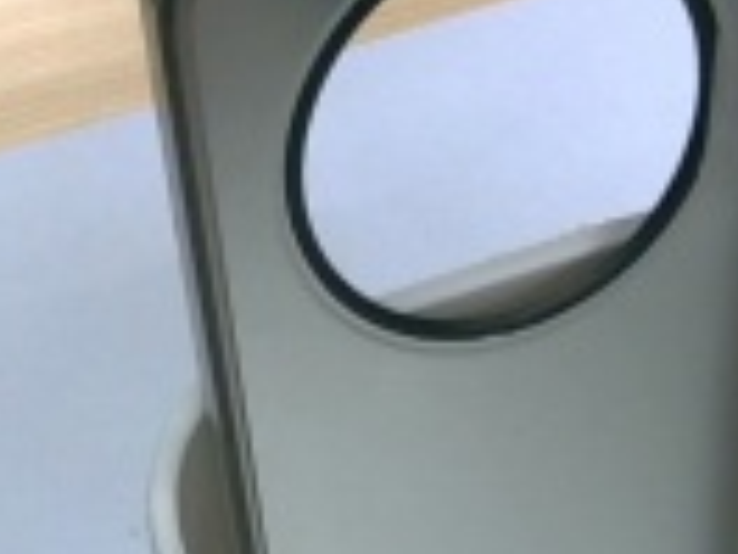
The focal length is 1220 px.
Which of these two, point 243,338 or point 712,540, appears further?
point 712,540

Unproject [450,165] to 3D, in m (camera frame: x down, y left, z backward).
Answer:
(-0.025, -0.017, -0.275)

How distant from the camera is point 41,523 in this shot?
0.763ft

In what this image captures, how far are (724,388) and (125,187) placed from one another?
0.145 metres

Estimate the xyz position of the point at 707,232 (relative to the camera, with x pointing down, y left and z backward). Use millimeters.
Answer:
(-6, -40, -153)

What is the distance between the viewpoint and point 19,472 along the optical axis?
236 mm

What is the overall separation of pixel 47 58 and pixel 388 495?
7.79 inches

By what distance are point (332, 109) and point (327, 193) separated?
0.91 inches

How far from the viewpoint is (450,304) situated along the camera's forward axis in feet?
0.495

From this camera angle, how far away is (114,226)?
0.262 metres

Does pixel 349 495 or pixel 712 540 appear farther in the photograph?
pixel 712 540

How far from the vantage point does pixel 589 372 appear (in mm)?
157

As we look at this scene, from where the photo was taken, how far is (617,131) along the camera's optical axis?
0.285 metres

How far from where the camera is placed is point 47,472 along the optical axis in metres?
0.237

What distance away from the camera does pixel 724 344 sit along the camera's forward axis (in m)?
0.163

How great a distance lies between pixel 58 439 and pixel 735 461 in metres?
0.128

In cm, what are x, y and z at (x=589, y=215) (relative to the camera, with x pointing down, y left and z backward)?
(-1.4, -4.7, -27.2)

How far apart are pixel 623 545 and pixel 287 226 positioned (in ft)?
0.250

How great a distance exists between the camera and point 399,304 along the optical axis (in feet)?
0.485

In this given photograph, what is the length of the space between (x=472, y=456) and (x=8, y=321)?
12.9 cm
